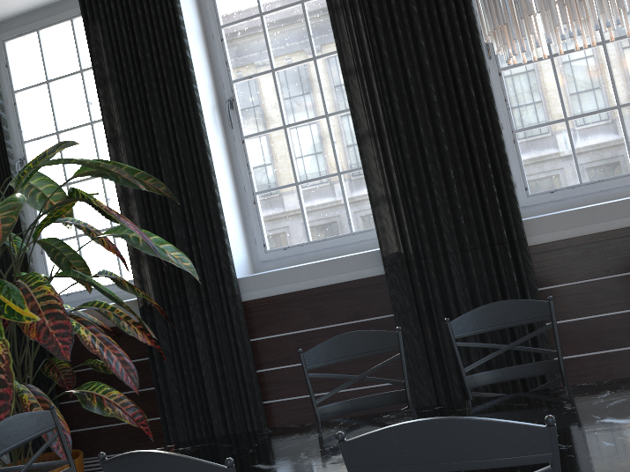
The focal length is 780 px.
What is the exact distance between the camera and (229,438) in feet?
9.19

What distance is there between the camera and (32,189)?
4.49m

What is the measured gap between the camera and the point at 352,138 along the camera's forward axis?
4476 mm

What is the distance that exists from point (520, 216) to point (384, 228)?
68cm

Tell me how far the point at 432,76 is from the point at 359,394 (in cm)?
170

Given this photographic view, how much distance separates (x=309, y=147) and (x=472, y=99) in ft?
3.61

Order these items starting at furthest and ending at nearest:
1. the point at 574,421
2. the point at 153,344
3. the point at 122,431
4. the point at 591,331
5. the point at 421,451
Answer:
the point at 122,431 → the point at 153,344 → the point at 591,331 → the point at 574,421 → the point at 421,451

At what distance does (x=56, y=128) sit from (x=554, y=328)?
3.52m

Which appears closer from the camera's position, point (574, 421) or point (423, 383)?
point (574, 421)

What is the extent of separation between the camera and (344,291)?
13.7 ft

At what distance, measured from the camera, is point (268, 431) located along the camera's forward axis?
9.14 feet

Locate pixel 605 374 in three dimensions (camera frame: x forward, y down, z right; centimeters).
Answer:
(380, 66, 140)

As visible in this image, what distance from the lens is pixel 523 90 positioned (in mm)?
4176

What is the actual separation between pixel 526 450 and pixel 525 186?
2945 mm

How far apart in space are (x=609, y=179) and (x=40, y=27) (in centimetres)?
363

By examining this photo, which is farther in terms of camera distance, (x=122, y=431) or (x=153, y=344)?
(x=122, y=431)

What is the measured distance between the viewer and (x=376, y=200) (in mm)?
4018

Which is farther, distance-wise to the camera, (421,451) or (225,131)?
(225,131)

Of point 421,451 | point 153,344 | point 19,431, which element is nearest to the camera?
point 421,451

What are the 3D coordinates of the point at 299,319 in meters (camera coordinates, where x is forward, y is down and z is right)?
(4.25, 0.45, -0.09)

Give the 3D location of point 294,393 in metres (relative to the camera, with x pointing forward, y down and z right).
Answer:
(4.28, 0.85, -0.11)

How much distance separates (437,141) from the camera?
3.93 metres

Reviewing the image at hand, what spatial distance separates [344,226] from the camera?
14.8ft
